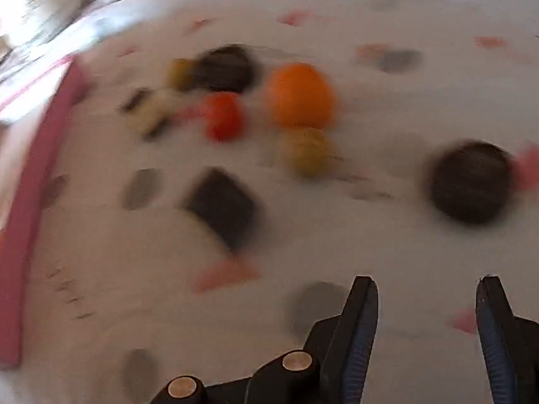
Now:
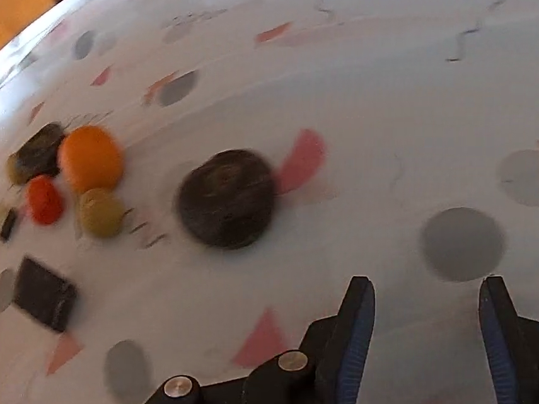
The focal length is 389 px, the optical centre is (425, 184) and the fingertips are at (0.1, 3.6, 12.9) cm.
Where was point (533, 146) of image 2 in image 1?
out of view
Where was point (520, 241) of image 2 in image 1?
out of view
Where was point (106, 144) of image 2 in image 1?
[328, 89]
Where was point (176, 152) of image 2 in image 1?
[399, 121]
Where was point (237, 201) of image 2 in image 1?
[497, 190]
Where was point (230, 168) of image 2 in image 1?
[490, 159]
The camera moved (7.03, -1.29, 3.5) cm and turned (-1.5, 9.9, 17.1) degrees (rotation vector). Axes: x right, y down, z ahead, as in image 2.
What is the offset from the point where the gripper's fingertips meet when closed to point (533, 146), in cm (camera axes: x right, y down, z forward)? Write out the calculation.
Same point in image 1: out of view, so can't triangulate
Estimated depth ≈ 16.5 cm
Right of the camera = (x − centre x) × depth / focal length = (533 − 425) × 16.5 / 389 = 4.6 cm
Down from the camera = (y − centre y) × depth / focal length = (146 − 184) × 16.5 / 389 = -1.6 cm
Offset = (right, down, depth) − fingertips = (4.6, -1.6, 16.5) − (0.1, 3.6, 12.9) = (4.5, -5.2, 3.6) cm
Between the fingers? no
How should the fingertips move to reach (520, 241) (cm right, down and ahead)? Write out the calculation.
Same point in image 1: out of view, so can't triangulate
Estimated depth ≈ 14.0 cm
Right of the camera = (x − centre x) × depth / focal length = (520 − 425) × 14.0 / 389 = 3.4 cm
Down from the camera = (y − centre y) × depth / focal length = (241 − 184) × 14.0 / 389 = 2.1 cm
Offset = (right, down, depth) − fingertips = (3.4, 2.1, 14.0) − (0.1, 3.6, 12.9) = (3.3, -1.5, 1.1) cm
Between the fingers? maybe
